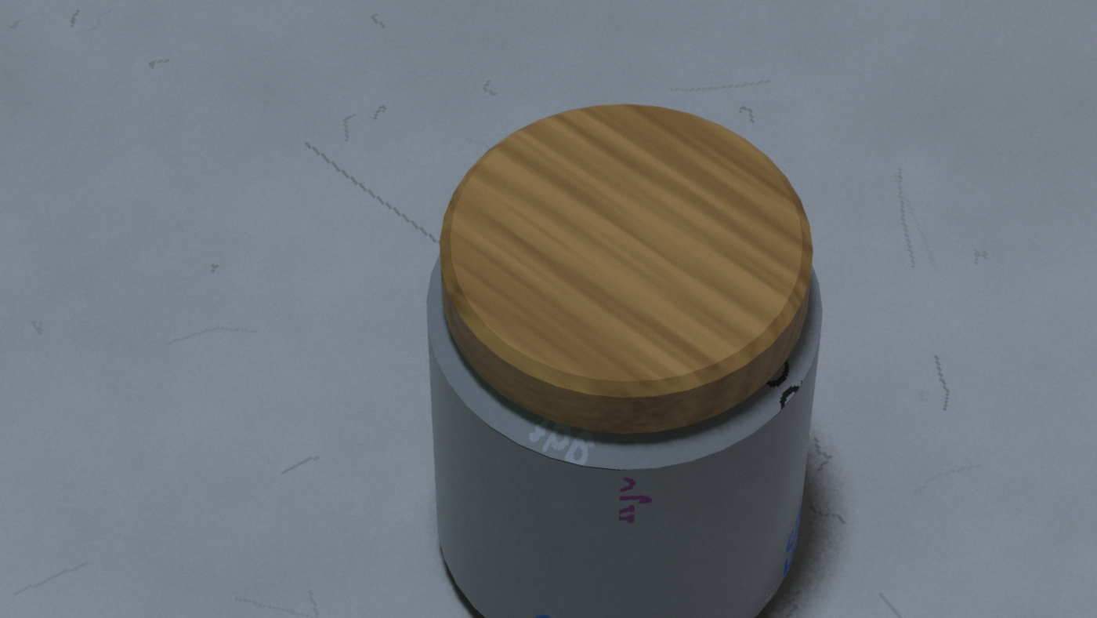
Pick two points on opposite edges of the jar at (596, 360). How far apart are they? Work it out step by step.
Actual span ~ 7.1 cm
Edge pixels: (429, 360), (817, 360)
Apparent span = 817 - 429 = 388 px
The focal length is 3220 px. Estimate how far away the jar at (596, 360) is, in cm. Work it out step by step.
Distance from the camera = focal length * actual span / apparent span = 3220 * 7.1 / 388 = 58.9 cm
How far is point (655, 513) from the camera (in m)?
0.587
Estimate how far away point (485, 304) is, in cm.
57.2
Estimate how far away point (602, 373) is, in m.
0.563
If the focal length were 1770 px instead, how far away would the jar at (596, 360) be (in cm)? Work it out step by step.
Distance from the camera = focal length * actual span / apparent span = 1770 * 7.1 / 388 = 32.4 cm
